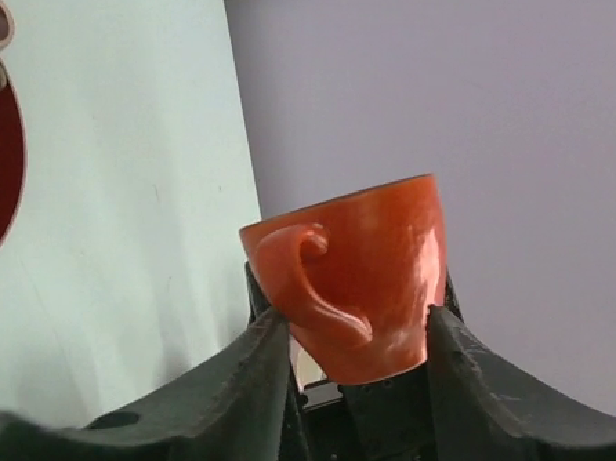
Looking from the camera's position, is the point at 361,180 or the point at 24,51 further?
the point at 361,180

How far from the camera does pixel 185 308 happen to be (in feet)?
2.413

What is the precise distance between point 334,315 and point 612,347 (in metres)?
0.818

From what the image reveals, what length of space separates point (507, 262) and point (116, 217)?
0.574m

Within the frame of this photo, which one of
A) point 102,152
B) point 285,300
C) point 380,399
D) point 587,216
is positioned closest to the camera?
point 285,300

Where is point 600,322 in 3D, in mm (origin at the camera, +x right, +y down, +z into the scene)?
(458, 144, 798)

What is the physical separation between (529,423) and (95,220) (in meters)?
0.604

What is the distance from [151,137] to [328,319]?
0.605m

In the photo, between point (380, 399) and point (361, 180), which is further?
point (361, 180)

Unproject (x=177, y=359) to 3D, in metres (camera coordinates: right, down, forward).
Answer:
(-0.167, 0.167, 0.710)

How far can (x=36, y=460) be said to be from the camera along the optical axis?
0.039m

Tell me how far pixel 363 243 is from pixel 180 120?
653 mm

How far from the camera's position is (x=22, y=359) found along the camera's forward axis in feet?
1.707

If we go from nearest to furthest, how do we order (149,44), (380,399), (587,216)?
(380,399), (149,44), (587,216)

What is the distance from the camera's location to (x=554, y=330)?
82.9 centimetres

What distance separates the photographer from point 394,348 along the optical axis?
161 mm

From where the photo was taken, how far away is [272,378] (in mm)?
112

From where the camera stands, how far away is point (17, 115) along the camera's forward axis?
51.7cm

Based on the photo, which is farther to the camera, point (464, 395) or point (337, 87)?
point (337, 87)

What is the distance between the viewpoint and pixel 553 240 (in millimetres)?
801

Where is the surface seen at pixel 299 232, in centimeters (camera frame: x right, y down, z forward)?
(-0.2, 0.1, 14.2)

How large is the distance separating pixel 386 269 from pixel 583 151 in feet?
2.389

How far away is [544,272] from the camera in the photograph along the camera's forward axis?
2.677 ft
